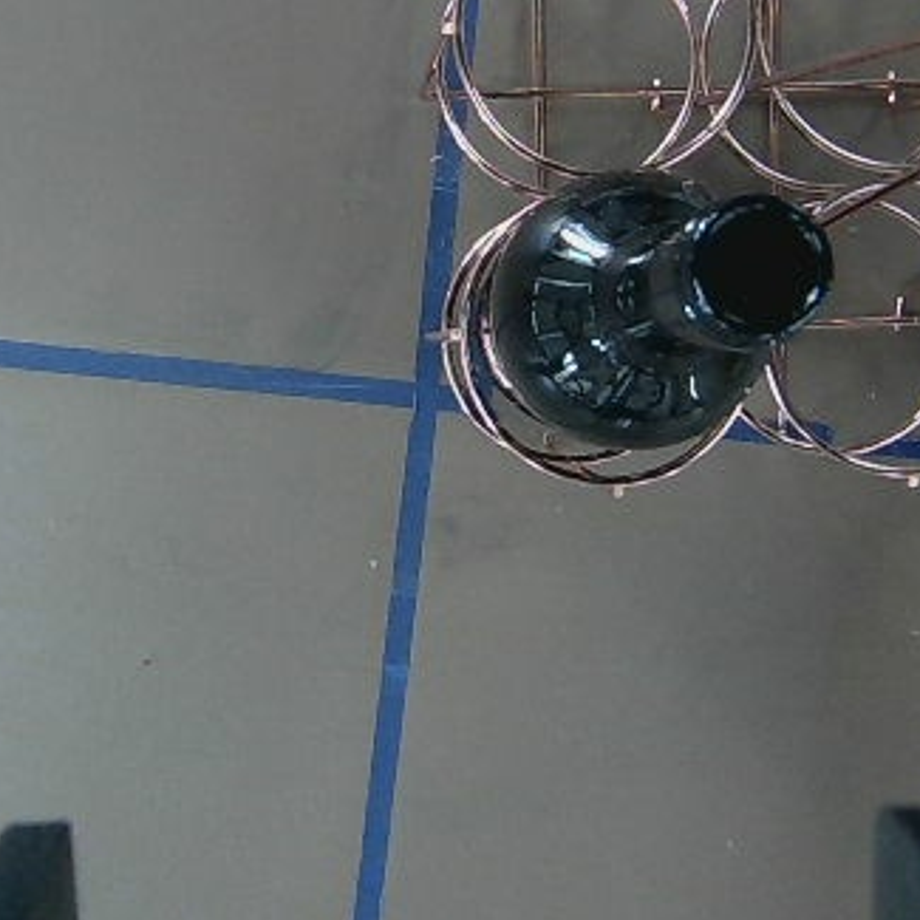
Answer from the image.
(1) By how much, and which way, is the bottle at (604, 301) off to the side of the gripper?
Solution: right 1.7 in
(2) Along the line the hand is pointing, how far ahead of the fingertips does the bottle at (604, 301) lie?
Solution: about 6.0 in
